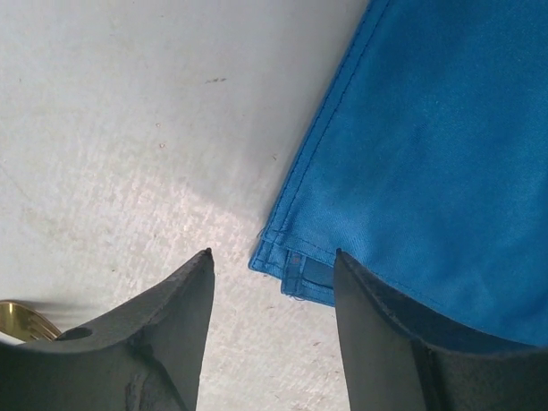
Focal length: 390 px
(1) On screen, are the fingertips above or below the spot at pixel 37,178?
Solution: below
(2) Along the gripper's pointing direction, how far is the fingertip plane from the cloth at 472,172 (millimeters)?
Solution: roughly 35 millimeters
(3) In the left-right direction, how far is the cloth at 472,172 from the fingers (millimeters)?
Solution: 85 millimeters to the right
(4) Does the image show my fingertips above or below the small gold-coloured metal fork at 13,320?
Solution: above
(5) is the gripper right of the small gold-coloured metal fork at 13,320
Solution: yep
